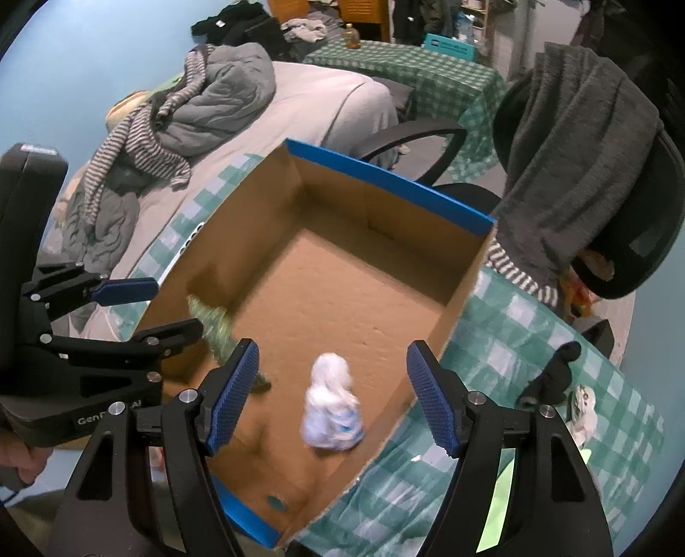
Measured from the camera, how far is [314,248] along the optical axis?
319 mm

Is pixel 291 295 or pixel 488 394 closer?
pixel 488 394

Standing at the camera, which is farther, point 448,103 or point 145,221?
point 448,103

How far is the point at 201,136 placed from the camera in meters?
0.79

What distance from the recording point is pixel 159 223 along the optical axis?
0.78m

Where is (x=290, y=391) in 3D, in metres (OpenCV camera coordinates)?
(-0.043, 0.120, 0.261)

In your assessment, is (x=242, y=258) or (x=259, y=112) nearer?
(x=242, y=258)

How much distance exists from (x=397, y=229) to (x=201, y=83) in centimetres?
105.7

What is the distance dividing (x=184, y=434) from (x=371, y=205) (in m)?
0.25

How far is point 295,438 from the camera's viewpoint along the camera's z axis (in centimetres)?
24.0

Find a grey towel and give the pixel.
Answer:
(574, 150)

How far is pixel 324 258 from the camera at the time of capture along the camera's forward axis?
0.31 m

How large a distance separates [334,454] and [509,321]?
0.775 feet

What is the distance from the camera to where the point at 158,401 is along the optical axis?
92mm

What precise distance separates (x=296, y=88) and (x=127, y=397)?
1.22 metres

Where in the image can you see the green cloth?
(218, 332)

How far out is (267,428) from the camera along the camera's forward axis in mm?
248

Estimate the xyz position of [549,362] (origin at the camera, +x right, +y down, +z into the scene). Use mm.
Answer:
(240, 92, 205)

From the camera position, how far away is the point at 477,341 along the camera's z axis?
0.24 m
